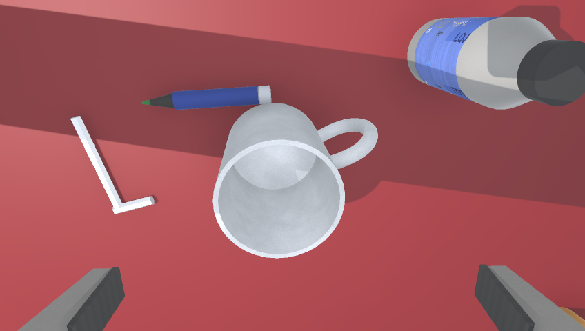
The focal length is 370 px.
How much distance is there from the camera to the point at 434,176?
1.102 ft

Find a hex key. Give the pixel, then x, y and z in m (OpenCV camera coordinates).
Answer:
(104, 174), at (-0.155, 0.007, 0.303)

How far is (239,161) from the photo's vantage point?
1.018 feet

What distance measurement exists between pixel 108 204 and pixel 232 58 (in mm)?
166

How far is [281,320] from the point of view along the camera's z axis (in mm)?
382

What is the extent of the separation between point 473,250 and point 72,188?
1.243 feet

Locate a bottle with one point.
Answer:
[498,61]

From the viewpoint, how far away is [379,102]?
30.6 cm

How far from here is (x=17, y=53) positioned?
0.270 metres

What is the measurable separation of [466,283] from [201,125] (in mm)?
311

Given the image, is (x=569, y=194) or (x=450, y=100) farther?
(x=569, y=194)

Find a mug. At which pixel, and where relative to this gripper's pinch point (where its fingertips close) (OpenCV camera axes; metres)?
(283, 180), offset (-0.009, -0.019, 0.217)

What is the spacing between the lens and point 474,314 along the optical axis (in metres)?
0.402

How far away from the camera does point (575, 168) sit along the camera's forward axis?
1.132ft

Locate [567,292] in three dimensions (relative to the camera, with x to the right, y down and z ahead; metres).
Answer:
(0.300, 0.139, 0.401)

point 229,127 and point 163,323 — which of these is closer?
point 229,127

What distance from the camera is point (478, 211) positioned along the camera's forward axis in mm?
353

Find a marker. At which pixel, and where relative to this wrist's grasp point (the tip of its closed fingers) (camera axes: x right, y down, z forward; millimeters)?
[214,98], offset (-61, -83, 176)

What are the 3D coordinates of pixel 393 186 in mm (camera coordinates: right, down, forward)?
(92, 19, 336)

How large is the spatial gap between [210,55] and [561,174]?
1.098 feet
